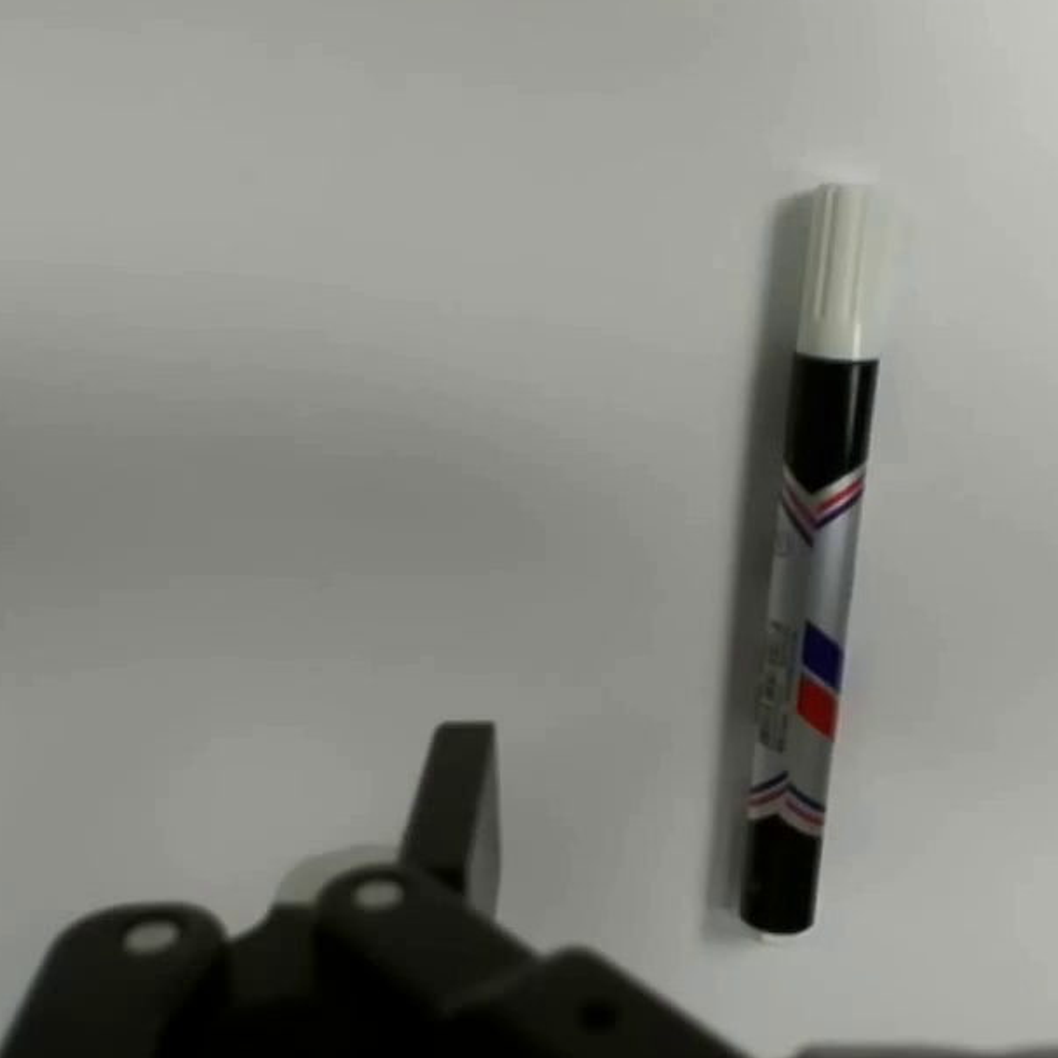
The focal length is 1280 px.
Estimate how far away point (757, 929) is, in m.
0.26
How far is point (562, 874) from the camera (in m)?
0.27
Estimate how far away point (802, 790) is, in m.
0.25
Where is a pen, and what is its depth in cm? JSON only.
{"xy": [846, 262], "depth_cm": 21.5}
